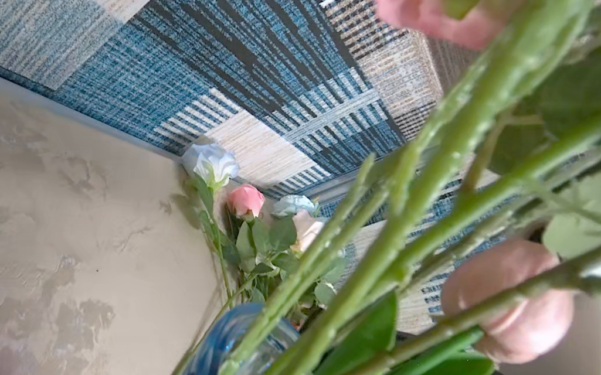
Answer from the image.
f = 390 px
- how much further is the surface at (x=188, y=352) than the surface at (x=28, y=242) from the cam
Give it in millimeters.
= 134
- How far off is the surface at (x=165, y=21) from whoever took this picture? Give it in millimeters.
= 351
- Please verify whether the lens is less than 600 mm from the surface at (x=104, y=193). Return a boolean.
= True
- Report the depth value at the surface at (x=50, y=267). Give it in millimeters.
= 290
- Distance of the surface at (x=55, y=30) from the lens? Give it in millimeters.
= 309
